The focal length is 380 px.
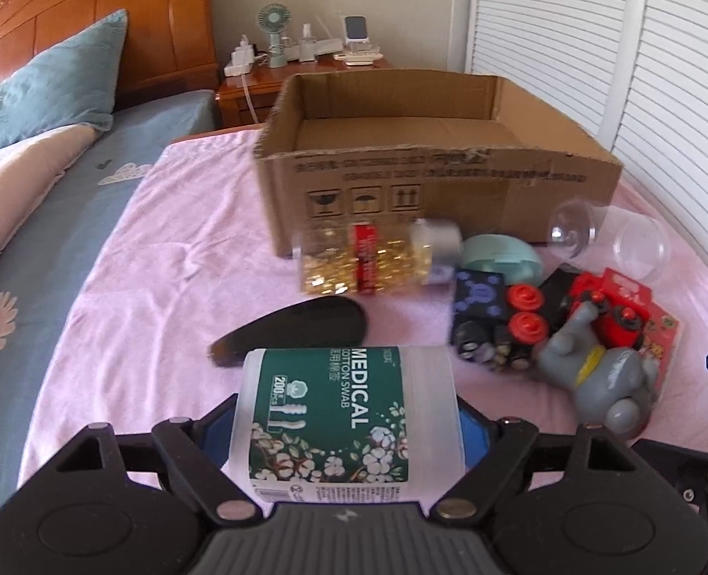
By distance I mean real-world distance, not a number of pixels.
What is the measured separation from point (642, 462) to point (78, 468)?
13.8 cm

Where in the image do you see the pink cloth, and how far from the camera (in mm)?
[175,256], 255 mm

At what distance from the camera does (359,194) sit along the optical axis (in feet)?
0.704

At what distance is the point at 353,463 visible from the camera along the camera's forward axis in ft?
0.367

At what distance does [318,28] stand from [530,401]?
1254 millimetres

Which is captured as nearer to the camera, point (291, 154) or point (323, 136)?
point (291, 154)

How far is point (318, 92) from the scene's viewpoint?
1.255 ft

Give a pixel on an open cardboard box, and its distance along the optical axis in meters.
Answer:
(431,176), 0.208 meters

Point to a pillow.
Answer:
[40,85]

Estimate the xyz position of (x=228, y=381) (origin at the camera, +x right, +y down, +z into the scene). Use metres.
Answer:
(-0.066, 0.048, 0.183)

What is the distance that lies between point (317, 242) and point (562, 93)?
2.653ft

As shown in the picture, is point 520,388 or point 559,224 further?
point 559,224

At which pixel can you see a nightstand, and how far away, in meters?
(271, 78), 0.836 meters

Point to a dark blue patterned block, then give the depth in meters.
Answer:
(479, 296), 0.185 meters

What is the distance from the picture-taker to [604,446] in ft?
0.242

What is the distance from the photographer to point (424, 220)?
0.209 meters

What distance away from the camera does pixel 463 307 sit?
0.181 meters

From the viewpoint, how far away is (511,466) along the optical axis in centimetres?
7.0

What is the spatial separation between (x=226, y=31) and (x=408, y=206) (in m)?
1.143

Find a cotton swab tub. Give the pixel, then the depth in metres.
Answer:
[346, 421], 0.121 metres

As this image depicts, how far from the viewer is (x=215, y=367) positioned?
0.189m

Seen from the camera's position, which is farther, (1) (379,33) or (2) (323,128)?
(1) (379,33)

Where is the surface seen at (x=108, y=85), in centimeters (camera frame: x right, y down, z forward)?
(-63.2, -54.2, 71.1)
